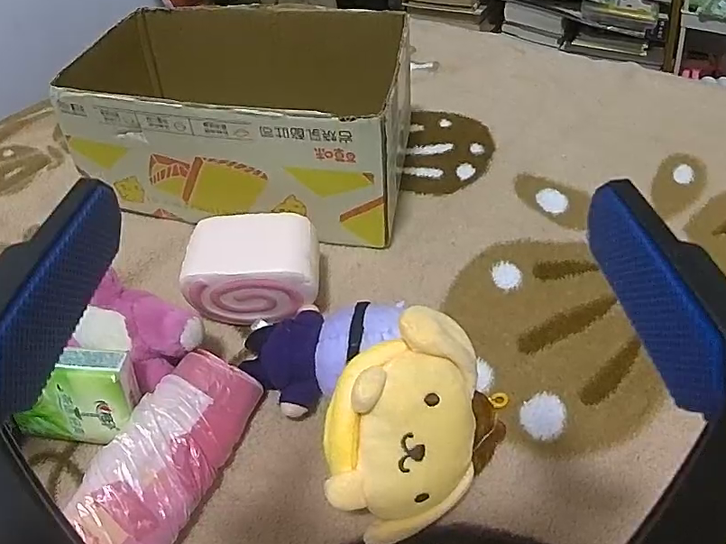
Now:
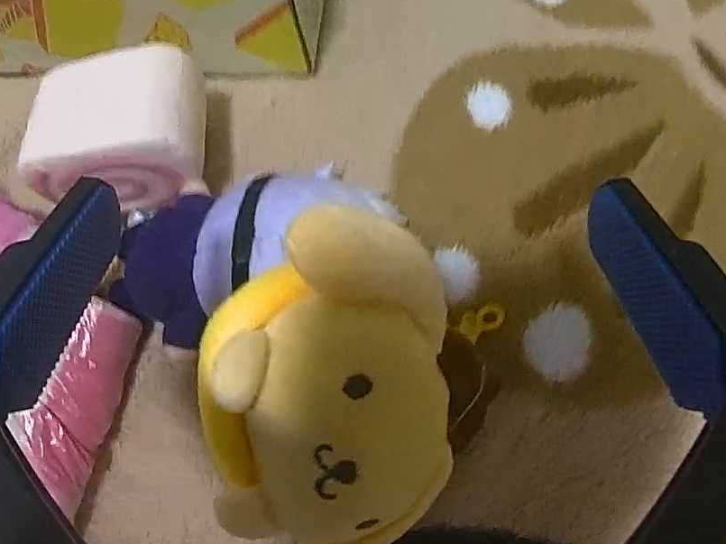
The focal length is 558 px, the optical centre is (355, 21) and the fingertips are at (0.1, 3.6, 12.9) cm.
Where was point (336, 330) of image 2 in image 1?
[423, 369]
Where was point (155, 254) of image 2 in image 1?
[287, 343]
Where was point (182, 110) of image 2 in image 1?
[311, 258]
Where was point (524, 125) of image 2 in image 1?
[529, 289]
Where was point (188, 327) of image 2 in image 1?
[303, 391]
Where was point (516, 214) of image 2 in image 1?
[519, 342]
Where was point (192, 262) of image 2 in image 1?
[314, 348]
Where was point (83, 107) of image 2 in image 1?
[233, 246]
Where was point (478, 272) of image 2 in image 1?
[493, 374]
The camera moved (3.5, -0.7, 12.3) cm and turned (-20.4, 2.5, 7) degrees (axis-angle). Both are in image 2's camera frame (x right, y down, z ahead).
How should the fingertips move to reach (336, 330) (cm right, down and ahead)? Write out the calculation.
Same point in image 1: (423, 369)
Lens distortion: too large to triangulate
Depth ≈ 11.2 cm
Right of the camera ≈ -0.4 cm
Down from the camera ≈ 7.0 cm
From the fingertips = (right, down, depth) − fingertips = (-0.4, 7.0, 11.2) − (0.1, 3.6, 12.9) = (-0.5, 3.4, -1.7) cm
Would closing now pinch that exact spot? no
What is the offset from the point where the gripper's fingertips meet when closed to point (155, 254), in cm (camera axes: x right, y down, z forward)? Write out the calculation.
Same point in image 1: (287, 343)
Lens distortion: too large to triangulate
Depth ≈ 16.7 cm
Right of the camera ≈ -6.7 cm
Down from the camera ≈ 7.8 cm
From the fingertips = (right, down, depth) − fingertips = (-6.7, 7.8, 16.7) − (0.1, 3.6, 12.9) = (-6.8, 4.2, 3.8) cm
Would closing now pinch that exact spot? no
